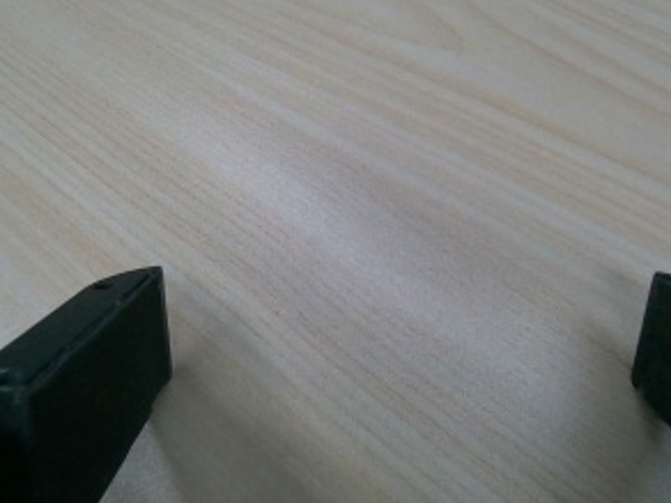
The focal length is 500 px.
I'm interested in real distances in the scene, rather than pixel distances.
d(pixel (469, 304), pixel (42, 152)): 110 mm
pixel (42, 152) vs pixel (412, 341) nearer: pixel (412, 341)
pixel (263, 375) range from camera: 99 mm
pixel (490, 235) depth from viewpoint: 112 mm
nearest to cam (pixel (72, 3)|pixel (240, 331)): pixel (240, 331)
pixel (469, 304) camera range: 105 mm
